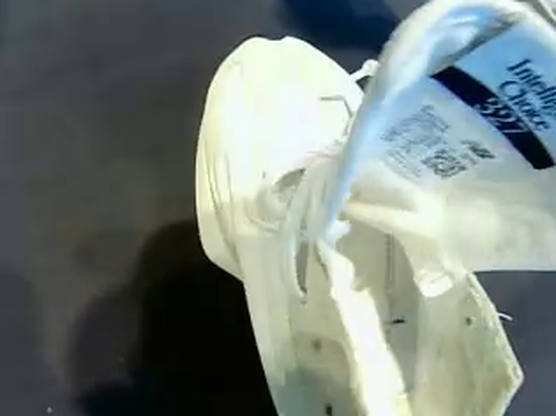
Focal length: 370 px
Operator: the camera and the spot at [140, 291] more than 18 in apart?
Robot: no
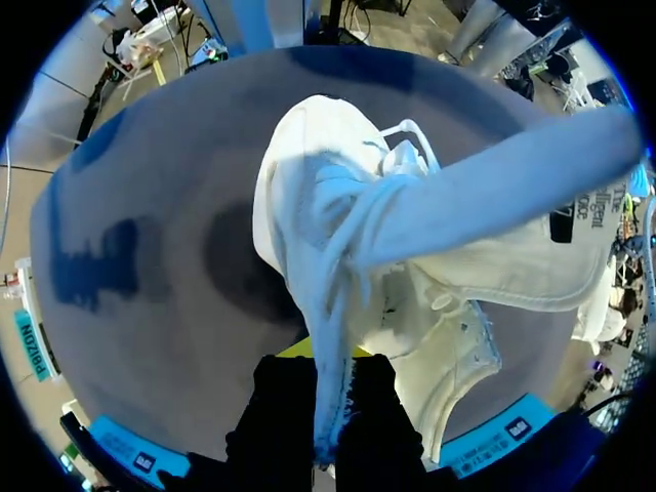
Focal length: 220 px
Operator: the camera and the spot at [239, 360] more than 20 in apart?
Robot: no
